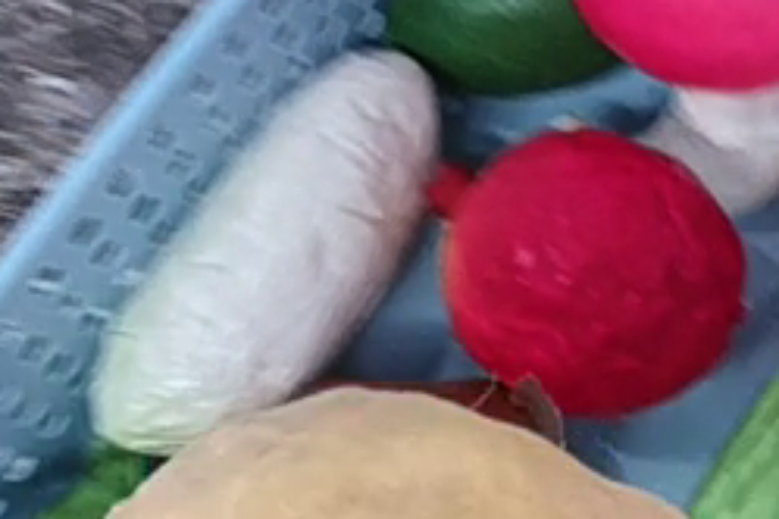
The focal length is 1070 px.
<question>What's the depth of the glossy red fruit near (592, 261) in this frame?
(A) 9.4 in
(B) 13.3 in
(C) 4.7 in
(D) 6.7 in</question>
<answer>A</answer>
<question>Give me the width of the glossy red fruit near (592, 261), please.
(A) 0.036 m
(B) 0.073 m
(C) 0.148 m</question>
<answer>B</answer>
